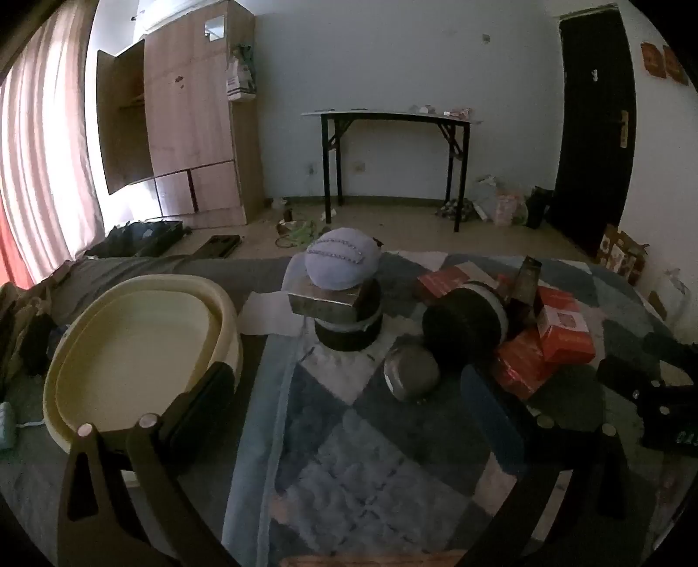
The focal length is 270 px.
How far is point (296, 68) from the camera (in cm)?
141.5
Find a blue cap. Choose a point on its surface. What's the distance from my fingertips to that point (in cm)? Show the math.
Where the fingertips would meet: at (342, 358), depth: about 13.1 cm
Blue cap: at (343, 264), depth: about 19.5 cm
Forward = object depth - fingertip depth = 19.5 - 13.1 = 6.4 cm
Right of the fingertips: about 0.1 cm
Down from the fingertips: about -5.2 cm
Total distance = sqrt(forward^2 + right^2 + down^2) = sqrt(6.4^2 + 0.1^2 + (-5.2)^2) = 8.2 cm
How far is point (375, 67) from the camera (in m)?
1.381
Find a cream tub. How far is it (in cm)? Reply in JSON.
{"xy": [131, 332], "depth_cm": 26.6}
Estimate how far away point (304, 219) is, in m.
1.787
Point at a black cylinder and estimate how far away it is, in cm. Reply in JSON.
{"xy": [462, 322], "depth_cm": 19.3}
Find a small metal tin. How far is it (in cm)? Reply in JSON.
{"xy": [412, 371], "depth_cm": 19.9}
